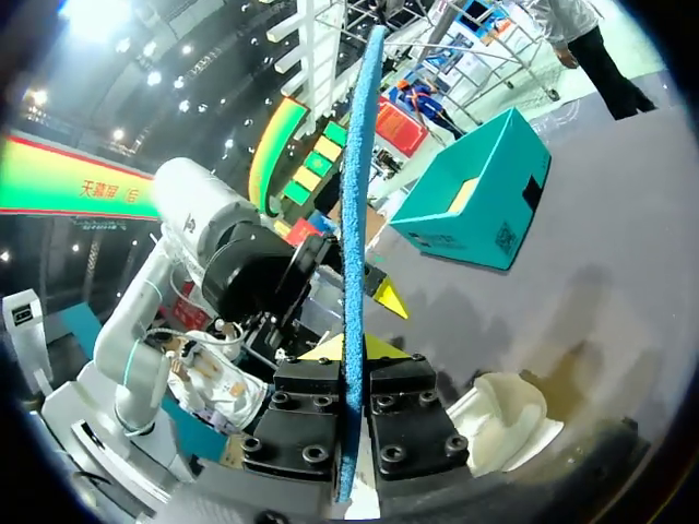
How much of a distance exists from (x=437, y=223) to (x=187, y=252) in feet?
1.259

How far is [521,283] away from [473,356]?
0.437 ft

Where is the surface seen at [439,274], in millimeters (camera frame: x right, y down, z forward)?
(203, 56, 526)

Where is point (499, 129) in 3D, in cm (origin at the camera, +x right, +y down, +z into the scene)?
(32.5, -27.3, 39.0)

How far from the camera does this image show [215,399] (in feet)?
3.074

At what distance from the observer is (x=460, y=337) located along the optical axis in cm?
33.5

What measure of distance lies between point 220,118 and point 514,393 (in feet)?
23.267

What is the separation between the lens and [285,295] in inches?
8.44

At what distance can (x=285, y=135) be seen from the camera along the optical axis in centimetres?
651.3

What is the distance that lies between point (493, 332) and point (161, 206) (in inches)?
19.67

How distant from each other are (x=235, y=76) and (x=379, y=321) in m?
6.667

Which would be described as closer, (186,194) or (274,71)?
(186,194)

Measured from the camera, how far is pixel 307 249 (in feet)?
0.667

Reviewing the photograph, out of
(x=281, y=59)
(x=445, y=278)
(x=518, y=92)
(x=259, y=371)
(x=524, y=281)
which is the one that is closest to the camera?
(x=524, y=281)

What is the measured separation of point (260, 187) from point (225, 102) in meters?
3.106

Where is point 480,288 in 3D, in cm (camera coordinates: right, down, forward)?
(22.5, 6.8, 36.9)

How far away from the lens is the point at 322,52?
5.461 meters

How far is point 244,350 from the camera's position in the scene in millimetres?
1751

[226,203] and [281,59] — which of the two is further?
[281,59]

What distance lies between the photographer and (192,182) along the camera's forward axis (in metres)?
0.223

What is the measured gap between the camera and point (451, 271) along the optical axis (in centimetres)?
48.6

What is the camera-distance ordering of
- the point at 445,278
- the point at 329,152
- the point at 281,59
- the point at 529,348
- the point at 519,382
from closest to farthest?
the point at 519,382 → the point at 529,348 → the point at 445,278 → the point at 281,59 → the point at 329,152
